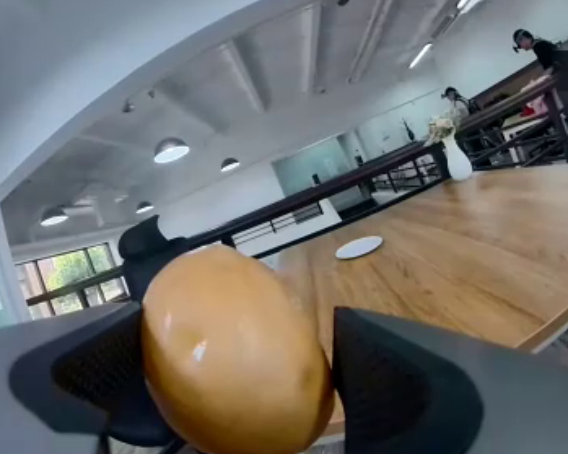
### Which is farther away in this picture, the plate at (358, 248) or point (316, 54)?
point (316, 54)

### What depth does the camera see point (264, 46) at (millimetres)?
approx. 3788 mm

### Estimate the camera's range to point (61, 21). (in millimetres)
approx. 1091 mm

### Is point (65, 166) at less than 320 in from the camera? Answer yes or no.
yes

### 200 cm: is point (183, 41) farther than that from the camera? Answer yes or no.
no

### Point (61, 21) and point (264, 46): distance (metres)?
approx. 3.516 m

